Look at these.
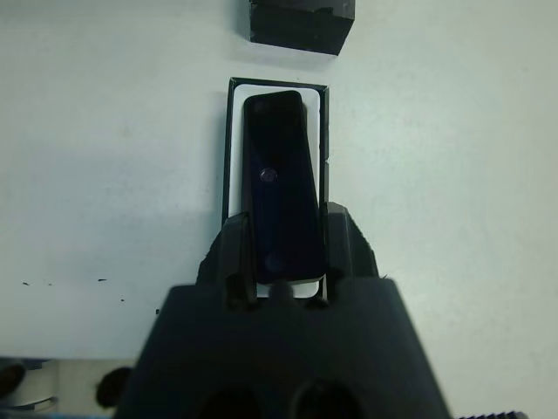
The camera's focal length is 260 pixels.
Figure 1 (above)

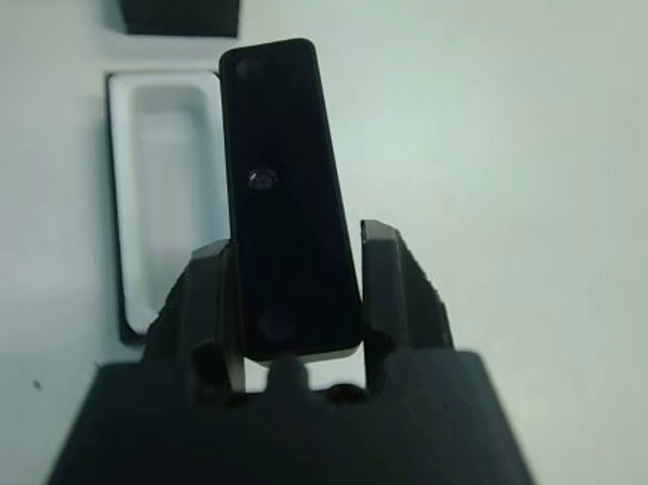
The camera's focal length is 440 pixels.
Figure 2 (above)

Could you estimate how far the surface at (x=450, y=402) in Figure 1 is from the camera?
0.140 m
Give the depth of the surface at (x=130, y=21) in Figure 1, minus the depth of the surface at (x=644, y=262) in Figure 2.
-0.083 m
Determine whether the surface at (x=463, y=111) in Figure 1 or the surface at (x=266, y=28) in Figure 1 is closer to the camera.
the surface at (x=266, y=28) in Figure 1
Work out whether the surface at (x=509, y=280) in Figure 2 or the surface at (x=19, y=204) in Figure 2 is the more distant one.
the surface at (x=509, y=280) in Figure 2
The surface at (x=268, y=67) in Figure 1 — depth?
0.147 m
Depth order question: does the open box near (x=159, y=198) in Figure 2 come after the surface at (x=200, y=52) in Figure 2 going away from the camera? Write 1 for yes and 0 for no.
0
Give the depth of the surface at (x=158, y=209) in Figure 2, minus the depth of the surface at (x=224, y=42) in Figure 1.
0.032 m
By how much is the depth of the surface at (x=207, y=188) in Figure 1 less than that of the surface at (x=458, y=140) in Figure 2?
0.087 m
